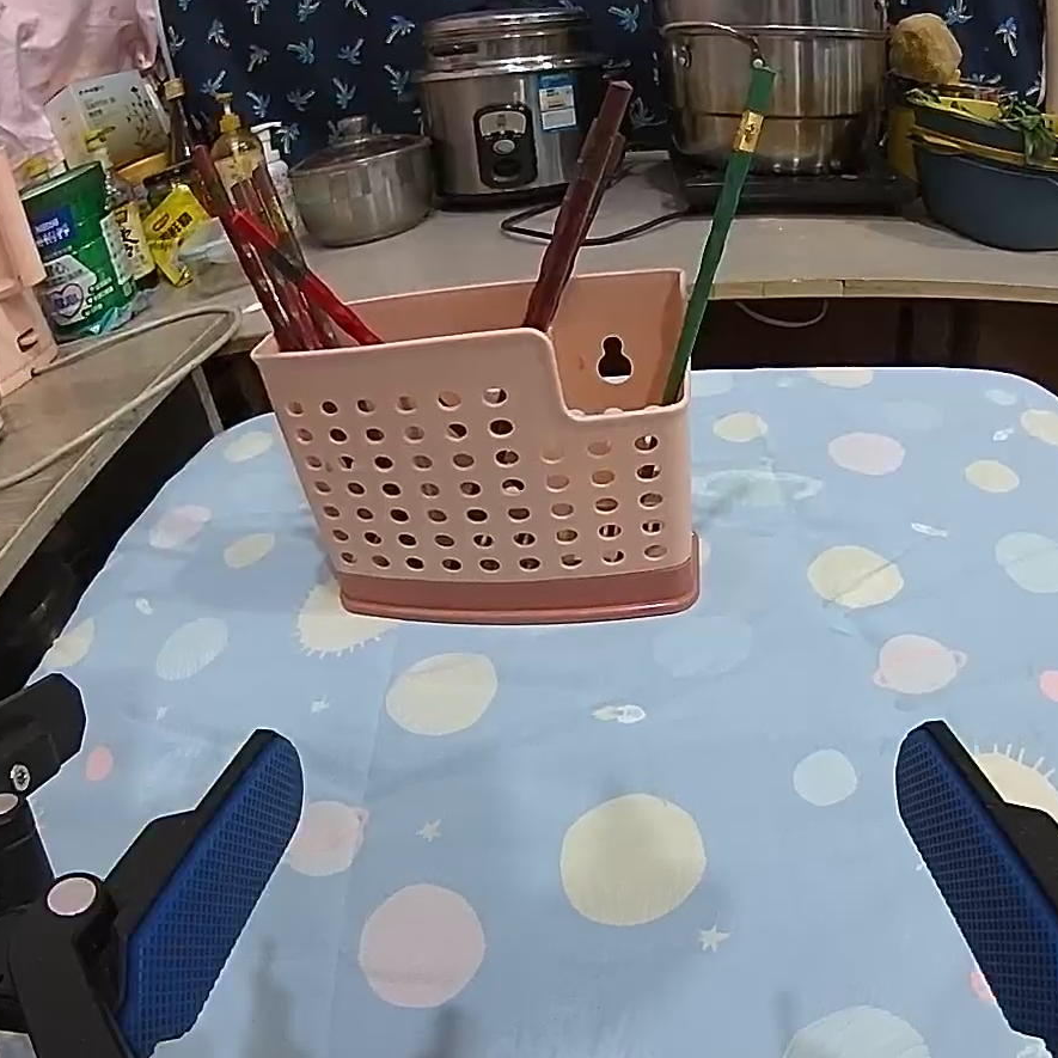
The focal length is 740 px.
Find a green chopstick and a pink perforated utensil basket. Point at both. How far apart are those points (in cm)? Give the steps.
Green chopstick: pixel (759, 109), depth ≈ 26.4 cm
Pink perforated utensil basket: pixel (487, 470), depth ≈ 30.8 cm
Gap across the image ≈ 18.5 cm
Depth gap = 30.8 − 26.4 = 4.4 cm
Straight-line distance = √(gap across the image² + depth gap²) = √(18.5² + 4.4²) = 19.0 cm
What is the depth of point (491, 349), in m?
0.27
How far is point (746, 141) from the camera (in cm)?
27.0
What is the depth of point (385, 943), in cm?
23.0
